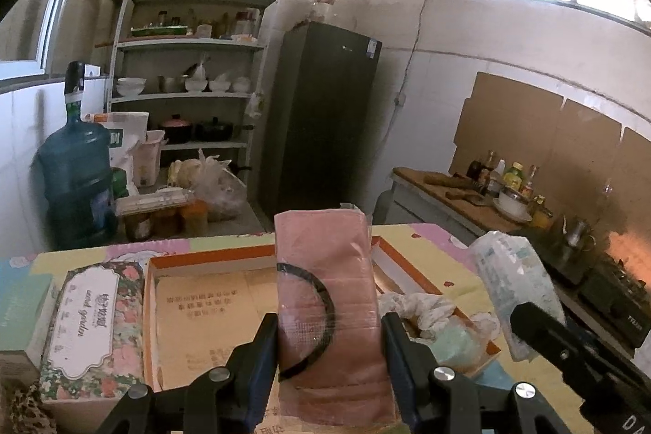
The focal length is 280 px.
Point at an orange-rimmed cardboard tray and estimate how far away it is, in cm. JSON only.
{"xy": [206, 302], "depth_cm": 25.8}
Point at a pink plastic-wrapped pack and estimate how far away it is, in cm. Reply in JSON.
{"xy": [334, 379], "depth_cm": 10.0}
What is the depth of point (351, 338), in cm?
10.5
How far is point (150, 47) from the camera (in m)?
1.15
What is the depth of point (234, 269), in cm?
30.4
